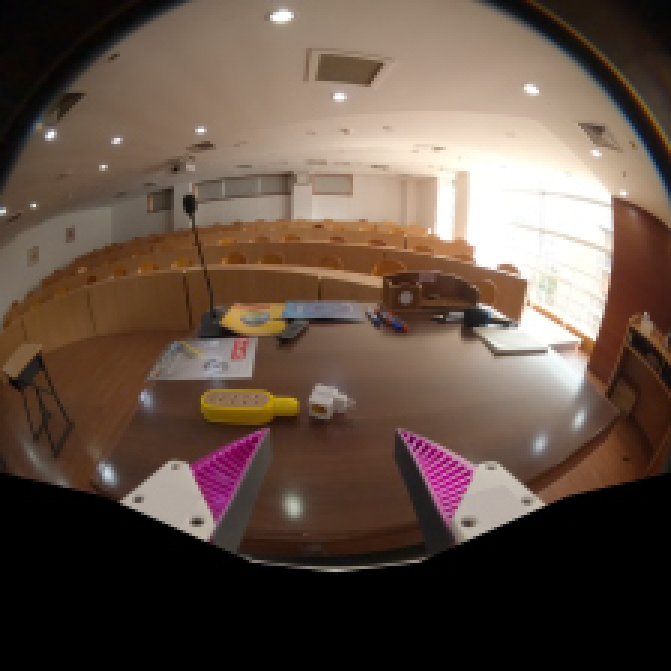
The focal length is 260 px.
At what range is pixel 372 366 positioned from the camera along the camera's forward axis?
0.616 metres

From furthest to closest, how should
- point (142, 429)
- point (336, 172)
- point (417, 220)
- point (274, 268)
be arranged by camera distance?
point (417, 220) > point (336, 172) > point (274, 268) > point (142, 429)

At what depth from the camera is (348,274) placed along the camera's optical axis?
92.39 inches

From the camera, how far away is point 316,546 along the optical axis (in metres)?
0.247

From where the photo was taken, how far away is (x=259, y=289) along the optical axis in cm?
249.8

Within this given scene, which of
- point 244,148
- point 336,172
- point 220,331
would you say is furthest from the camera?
point 336,172

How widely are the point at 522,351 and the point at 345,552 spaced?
760 mm

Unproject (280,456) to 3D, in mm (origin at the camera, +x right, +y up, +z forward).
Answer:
(-86, -189, 367)

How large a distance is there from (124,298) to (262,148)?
10.022ft

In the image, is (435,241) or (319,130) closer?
(319,130)

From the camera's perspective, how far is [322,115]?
6.760 ft

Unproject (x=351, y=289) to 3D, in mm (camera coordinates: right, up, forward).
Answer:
(127, 359, 2053)

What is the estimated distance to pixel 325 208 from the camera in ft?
21.554

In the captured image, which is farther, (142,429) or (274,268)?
(274,268)

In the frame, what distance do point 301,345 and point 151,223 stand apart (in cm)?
816.2

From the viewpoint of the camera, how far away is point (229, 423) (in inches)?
16.39

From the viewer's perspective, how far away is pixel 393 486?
0.320 metres

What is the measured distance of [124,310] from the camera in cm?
257.9

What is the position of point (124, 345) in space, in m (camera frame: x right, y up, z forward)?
(-2.628, -0.143, 2.443)

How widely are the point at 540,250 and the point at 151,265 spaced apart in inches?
279.96

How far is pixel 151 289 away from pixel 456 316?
3187 mm

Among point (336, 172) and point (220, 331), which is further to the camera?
point (336, 172)

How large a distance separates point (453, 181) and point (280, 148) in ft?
15.168
